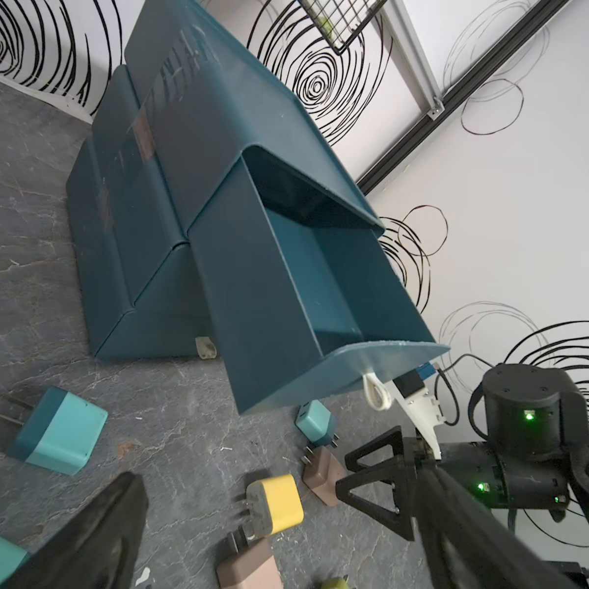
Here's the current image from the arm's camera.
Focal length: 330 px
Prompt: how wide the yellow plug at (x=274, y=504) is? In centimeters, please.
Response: ~4.9 cm.

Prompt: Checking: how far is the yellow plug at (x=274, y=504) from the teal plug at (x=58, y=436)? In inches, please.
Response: ~7.3 in.

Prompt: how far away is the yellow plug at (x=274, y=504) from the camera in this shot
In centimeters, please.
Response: ~29.9 cm.

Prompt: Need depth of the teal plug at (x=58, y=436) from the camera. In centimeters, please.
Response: ~21.4 cm.

